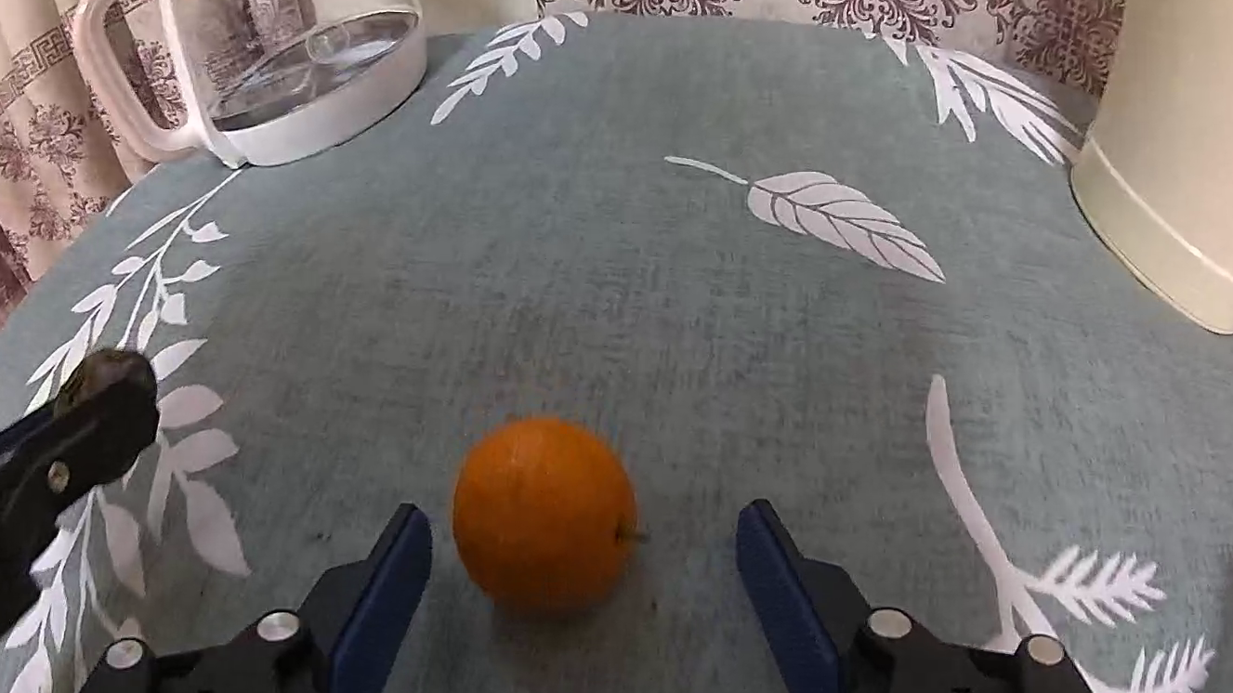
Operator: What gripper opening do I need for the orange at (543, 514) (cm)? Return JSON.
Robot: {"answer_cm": 3.6}
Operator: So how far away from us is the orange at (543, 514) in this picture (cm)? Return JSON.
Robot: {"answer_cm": 9.8}
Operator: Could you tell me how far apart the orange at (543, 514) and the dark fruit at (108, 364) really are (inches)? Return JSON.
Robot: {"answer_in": 4.7}
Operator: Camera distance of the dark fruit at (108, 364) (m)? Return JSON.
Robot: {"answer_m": 0.110}
